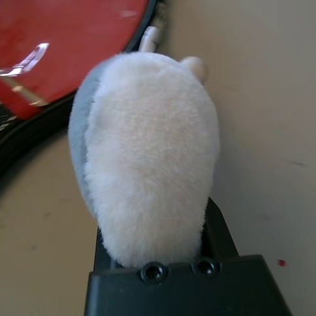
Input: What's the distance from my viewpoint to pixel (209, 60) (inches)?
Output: 7.7 in
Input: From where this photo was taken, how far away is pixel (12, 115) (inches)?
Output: 7.3 in
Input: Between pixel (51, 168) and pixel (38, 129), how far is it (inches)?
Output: 1.2 in
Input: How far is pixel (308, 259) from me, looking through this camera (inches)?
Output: 7.4 in
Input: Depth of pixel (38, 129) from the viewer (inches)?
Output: 7.8 in
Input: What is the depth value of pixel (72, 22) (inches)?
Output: 7.6 in
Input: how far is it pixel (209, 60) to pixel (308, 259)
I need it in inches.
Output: 6.4 in
